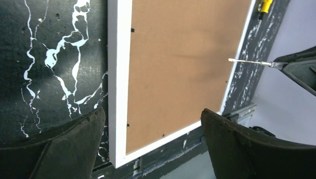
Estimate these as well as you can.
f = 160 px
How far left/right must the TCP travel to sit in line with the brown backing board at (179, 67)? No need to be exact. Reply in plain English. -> Relative to the jaws, the side-to-side position of the brown backing board at (179, 67) is 44 mm right.
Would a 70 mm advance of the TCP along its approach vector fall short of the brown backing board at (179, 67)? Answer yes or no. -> yes
